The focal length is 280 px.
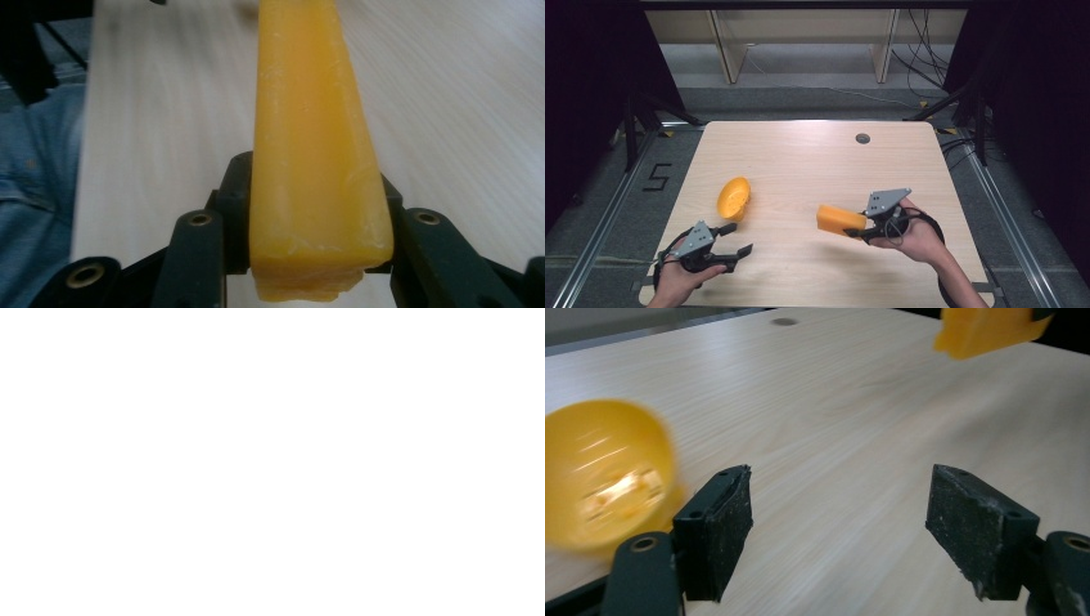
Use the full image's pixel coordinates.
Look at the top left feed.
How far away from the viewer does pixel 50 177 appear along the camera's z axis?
278 millimetres

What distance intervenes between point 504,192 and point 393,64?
162 millimetres

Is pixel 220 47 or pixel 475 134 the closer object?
pixel 475 134

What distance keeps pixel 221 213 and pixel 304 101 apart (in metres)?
0.040

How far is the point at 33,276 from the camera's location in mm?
235

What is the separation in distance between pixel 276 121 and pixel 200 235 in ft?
0.120

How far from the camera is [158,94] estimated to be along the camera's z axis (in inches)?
10.76

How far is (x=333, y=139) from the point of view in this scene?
7.7 cm

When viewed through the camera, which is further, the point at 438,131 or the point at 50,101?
the point at 50,101

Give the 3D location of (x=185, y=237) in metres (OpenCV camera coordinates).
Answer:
(-0.020, 0.019, 0.064)

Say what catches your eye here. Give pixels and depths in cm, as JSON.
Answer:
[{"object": "block", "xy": [312, 148], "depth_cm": 7.5}, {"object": "tabletop", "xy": [449, 97], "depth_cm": 28.0}]

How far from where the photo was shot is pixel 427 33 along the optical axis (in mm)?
336

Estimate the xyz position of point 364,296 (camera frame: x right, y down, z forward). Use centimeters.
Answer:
(6.1, 9.3, 18.2)

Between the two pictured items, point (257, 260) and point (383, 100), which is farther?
point (383, 100)

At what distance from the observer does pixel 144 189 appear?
0.219 m

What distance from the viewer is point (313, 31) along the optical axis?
96 mm

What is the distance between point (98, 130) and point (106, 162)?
0.038m

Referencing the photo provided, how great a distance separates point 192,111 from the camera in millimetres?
262
